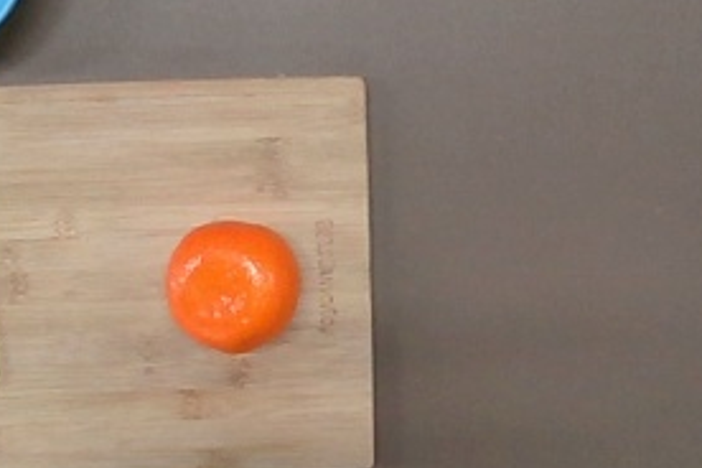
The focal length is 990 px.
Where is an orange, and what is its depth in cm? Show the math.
Position in the image: (232, 270)
Opposite edges: (234, 222), (234, 352)
Span in pixels = 352 − 222 = 130 px
Real span ≈ 7.0 cm
Distance from the camera = focal length × real span / span in pixels = 990 × 7.0 / 130 = 53.3 cm
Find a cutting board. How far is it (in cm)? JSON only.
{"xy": [97, 176], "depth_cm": 57.9}
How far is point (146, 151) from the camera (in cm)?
57.8
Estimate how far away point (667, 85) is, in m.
0.587
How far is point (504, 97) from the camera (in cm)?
58.7
